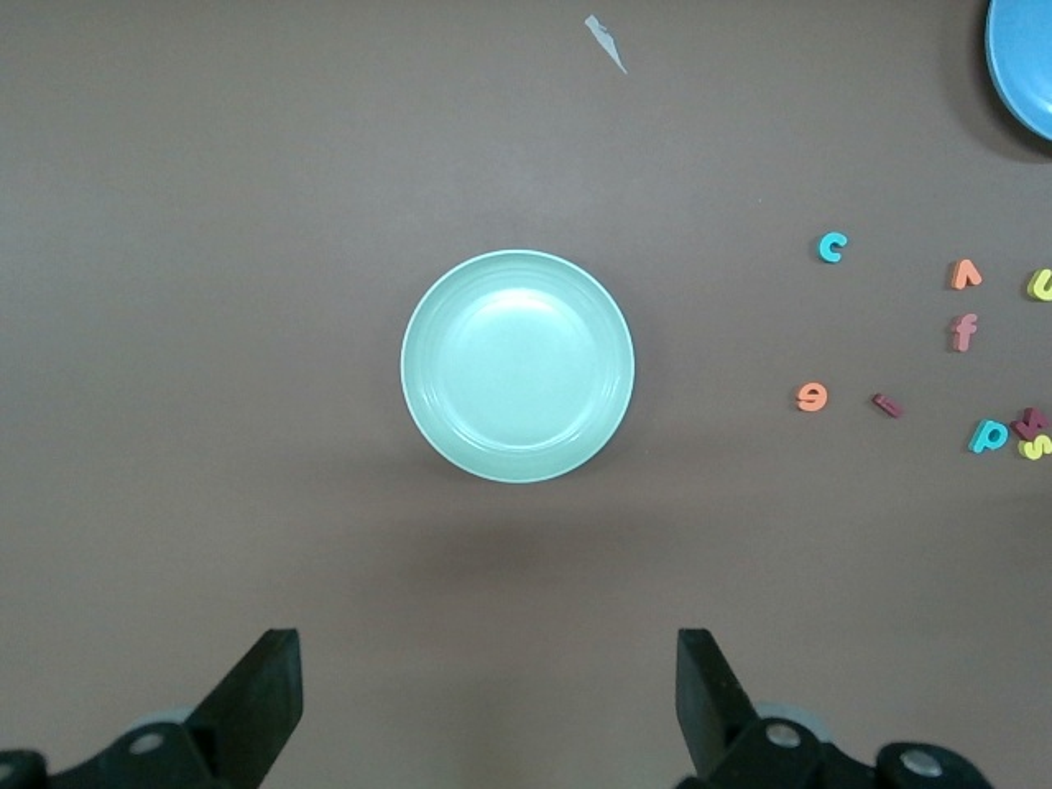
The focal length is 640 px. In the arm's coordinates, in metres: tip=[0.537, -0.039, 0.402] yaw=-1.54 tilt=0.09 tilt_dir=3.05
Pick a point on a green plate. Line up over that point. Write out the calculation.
Green plate: at (516, 367)
Spot straight below the gripper: (524, 392)
Error right in the image ≈ -0.006 m
Error up in the image ≈ 0.022 m
Image right, in the arm's axes = (cos(yaw), sin(yaw)) = (cos(-1.54), sin(-1.54)) = (0.031, -1.000)
Image up, in the arm's axes = (-sin(yaw), cos(yaw)) = (1.000, 0.031)
Move = error right × image right + error up × image up = -0.006 × (0.031, -1.000) + 0.022 × (1.000, 0.031) = (0.022, 0.007) m
Goal = tip + move = (0.537, -0.039) + (0.022, 0.007) = (0.559, -0.032) m
Length of the move = √(0.022² + 0.007²) = 0.023 m
Already lined up (within 0.02 m)? 0.023 ≥ 0.02, so no
